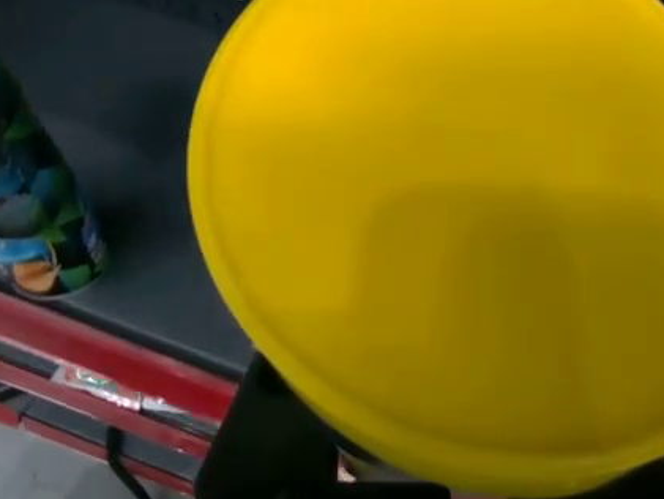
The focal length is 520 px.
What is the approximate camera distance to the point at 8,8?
0.50m

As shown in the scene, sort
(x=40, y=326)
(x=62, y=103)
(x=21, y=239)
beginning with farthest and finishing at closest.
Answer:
(x=62, y=103), (x=40, y=326), (x=21, y=239)

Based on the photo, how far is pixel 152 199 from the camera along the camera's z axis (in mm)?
391

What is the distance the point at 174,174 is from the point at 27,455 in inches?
41.92

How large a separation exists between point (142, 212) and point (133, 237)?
2.2cm

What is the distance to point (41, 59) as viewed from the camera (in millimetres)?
468

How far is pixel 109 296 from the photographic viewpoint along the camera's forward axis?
0.35m

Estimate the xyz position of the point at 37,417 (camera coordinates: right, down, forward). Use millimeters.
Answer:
(-613, 353, 1112)

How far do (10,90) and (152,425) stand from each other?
584 mm

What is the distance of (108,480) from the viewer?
1.14 meters

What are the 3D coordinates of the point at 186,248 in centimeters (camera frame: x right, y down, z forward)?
(-10.1, 0.1, 37.0)

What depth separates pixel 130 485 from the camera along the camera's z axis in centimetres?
108.1

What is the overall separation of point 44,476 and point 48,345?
3.311ft

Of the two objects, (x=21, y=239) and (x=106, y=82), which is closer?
(x=21, y=239)

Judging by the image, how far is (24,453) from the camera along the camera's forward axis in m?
1.17

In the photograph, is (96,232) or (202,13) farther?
(202,13)

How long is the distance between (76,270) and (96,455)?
926 millimetres

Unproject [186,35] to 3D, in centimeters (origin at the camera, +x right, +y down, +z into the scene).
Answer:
(-13.5, -19.9, 49.7)

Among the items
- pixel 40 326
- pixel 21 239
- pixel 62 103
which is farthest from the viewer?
pixel 62 103

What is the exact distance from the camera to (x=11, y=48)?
0.47 m

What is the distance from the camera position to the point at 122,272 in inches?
14.06

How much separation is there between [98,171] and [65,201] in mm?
123

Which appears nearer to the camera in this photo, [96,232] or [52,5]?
[96,232]
